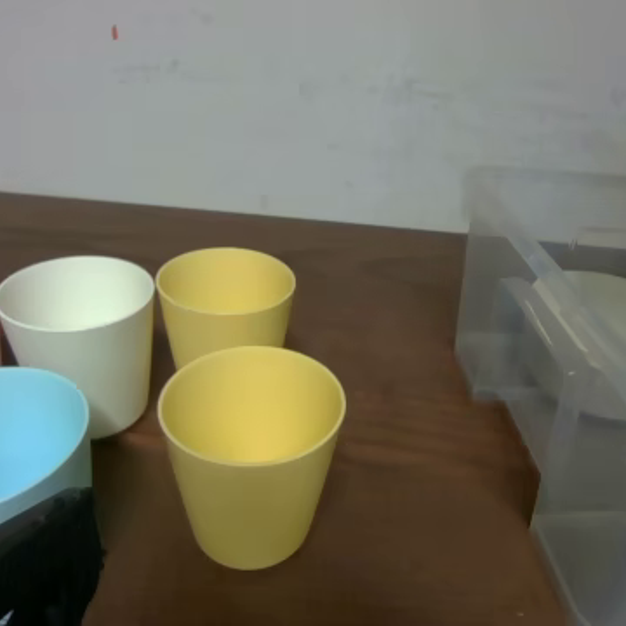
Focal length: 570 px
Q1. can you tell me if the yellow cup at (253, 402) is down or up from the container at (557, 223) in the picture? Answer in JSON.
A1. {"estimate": "down"}

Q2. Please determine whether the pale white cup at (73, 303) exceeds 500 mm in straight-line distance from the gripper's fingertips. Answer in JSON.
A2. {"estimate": false}

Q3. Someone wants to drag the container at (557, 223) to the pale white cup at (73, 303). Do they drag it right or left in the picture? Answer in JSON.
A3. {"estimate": "left"}

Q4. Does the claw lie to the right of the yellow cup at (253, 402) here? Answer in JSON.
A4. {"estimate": true}

